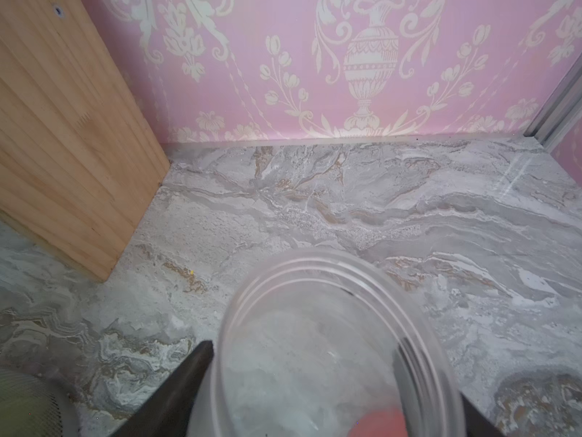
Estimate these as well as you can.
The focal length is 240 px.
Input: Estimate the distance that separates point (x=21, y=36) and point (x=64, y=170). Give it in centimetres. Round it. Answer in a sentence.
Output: They're about 11 cm apart.
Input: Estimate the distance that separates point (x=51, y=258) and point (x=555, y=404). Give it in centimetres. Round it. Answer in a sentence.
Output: They're about 56 cm apart.
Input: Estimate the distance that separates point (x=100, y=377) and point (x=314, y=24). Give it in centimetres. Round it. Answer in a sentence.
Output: They're about 45 cm apart.
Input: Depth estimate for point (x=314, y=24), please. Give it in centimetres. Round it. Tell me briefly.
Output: Looks like 33 cm.
